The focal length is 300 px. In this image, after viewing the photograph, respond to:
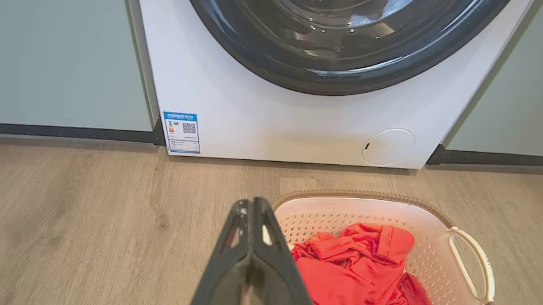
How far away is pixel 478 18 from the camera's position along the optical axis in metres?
0.451

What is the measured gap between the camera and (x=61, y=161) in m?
0.682

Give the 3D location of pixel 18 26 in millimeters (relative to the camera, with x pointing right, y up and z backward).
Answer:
(-419, 211, -483)

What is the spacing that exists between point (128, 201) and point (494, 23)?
735 millimetres

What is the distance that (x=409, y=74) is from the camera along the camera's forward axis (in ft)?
1.655

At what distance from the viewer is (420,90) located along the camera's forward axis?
578 mm

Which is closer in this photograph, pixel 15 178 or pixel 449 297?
pixel 449 297

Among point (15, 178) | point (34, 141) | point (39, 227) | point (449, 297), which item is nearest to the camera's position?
point (449, 297)

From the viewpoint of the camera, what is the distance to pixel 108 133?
666 mm

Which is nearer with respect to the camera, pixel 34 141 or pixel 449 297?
pixel 449 297

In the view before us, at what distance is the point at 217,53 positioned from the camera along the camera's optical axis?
1.694ft

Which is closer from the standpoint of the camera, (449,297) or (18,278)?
(449,297)

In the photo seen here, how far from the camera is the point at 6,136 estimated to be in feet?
2.376

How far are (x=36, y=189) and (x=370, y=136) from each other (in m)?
0.726

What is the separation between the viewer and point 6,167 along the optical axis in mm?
654

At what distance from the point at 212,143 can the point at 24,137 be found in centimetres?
49.5

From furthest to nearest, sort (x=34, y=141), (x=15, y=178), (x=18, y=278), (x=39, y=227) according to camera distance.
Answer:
1. (x=34, y=141)
2. (x=15, y=178)
3. (x=39, y=227)
4. (x=18, y=278)

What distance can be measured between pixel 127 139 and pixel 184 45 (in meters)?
0.301

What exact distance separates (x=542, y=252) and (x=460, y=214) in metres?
0.176

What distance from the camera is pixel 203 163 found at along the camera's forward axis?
715mm

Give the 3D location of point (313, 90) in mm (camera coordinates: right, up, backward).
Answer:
(72, 106, -528)

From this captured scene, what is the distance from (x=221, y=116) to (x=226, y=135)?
0.052 metres

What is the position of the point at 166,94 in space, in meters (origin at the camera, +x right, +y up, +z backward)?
(-0.199, 0.110, -0.573)
